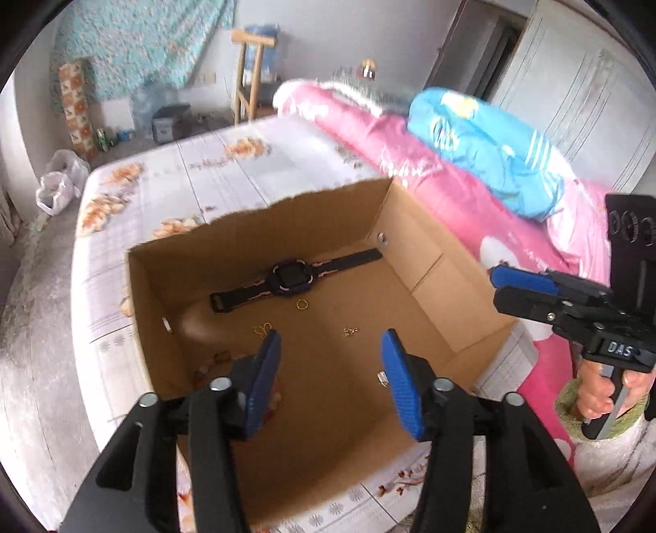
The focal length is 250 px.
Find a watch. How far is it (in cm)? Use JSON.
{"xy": [293, 280], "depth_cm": 28.3}
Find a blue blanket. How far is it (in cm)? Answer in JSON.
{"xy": [488, 152], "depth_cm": 51.3}
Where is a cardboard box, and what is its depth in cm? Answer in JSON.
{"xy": [427, 267], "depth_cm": 28.6}
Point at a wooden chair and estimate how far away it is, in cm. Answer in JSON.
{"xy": [256, 80], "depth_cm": 66.8}
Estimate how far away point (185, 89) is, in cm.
118.8
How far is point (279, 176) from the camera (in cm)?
41.6
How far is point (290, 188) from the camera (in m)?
0.40
